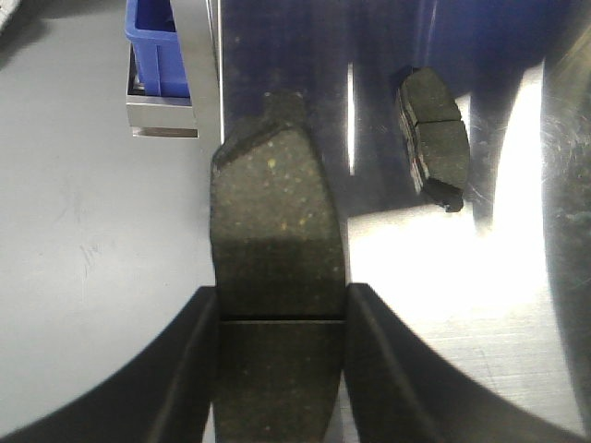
I need the actual distance from the surface at (x=112, y=71) to the surface at (x=58, y=389), not the on-screen one. Measure in feet. -> 2.7 feet
Guess how far the surface at (x=250, y=113) is from the lens. Measure in feet. -> 1.1 feet
What margin of depth does the surface at (x=112, y=71) have over the surface at (x=497, y=57) (feet)? -> 3.1 feet
Next: depth of the surface at (x=66, y=68) minus depth of the surface at (x=58, y=389). Measure in feet. -> 1.1 feet
